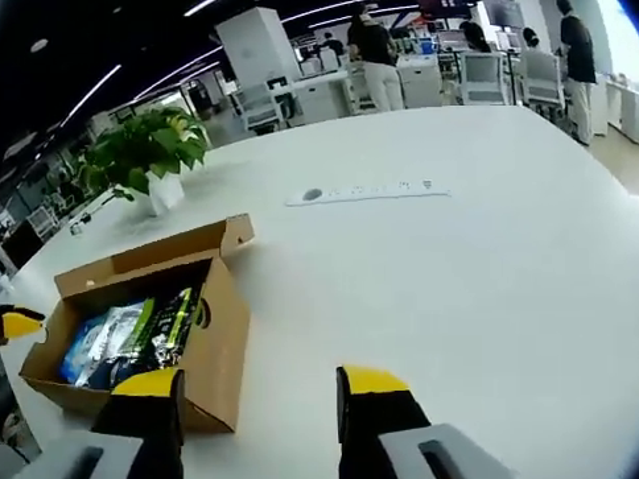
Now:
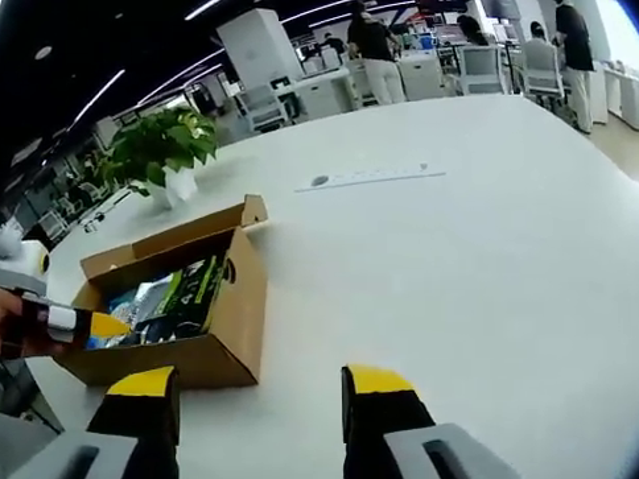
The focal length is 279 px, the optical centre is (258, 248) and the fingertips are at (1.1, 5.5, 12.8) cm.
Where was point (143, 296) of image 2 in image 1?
[115, 325]
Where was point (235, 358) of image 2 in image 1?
[208, 413]
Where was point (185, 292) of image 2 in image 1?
[156, 331]
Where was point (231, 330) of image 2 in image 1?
[203, 383]
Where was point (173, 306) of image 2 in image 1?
[143, 346]
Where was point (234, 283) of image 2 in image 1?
[208, 326]
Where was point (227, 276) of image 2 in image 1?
[201, 319]
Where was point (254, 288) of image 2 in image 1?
[231, 326]
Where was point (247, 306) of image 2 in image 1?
[224, 349]
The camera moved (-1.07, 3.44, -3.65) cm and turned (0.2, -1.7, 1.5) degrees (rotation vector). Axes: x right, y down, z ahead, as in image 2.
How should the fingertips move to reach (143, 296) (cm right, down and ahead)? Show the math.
In image 1: (115, 325)
Lens distortion: too large to triangulate
Depth by eye ~ 33.3 cm
Right of the camera ~ -14.8 cm
Down from the camera ~ 6.1 cm
From the fingertips = (right, down, depth) - fingertips = (-14.8, 6.1, 33.3) - (1.1, 5.5, 12.8) = (-15.9, 0.6, 20.5) cm
Is that point where the fingertips would close? no
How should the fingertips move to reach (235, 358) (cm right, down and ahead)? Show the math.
In image 1: (208, 413)
Lens distortion: too large to triangulate
Depth by eye ~ 22.1 cm
Right of the camera ~ -1.9 cm
Down from the camera ~ 9.2 cm
From the fingertips = (right, down, depth) - fingertips = (-1.9, 9.2, 22.1) - (1.1, 5.5, 12.8) = (-3.0, 3.7, 9.3) cm
Is that point where the fingertips would close? no
